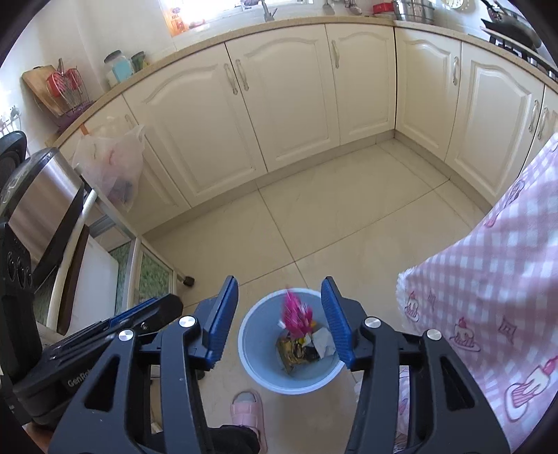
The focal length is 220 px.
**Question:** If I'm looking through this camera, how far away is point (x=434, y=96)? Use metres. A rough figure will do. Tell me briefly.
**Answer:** 0.70 metres or so.

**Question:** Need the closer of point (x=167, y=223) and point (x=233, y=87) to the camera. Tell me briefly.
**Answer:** Point (x=233, y=87) is closer to the camera.

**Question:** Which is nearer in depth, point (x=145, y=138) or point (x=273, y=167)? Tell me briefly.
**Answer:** Should be point (x=145, y=138).

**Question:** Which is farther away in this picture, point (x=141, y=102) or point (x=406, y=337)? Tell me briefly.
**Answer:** Point (x=141, y=102) is the farther one.

